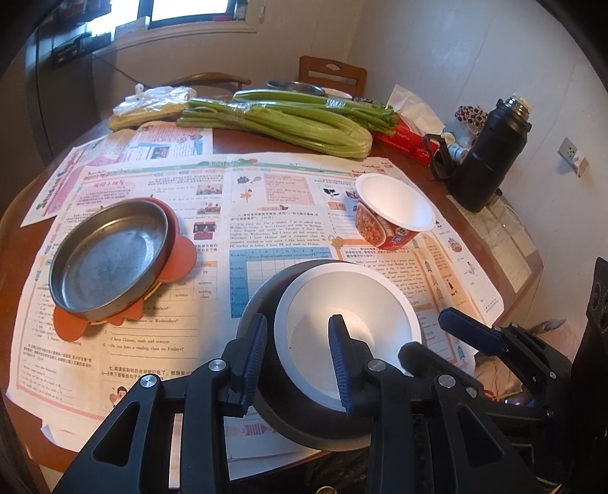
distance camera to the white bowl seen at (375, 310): 0.190 metres
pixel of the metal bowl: (265, 402)
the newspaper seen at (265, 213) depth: 0.272 metres
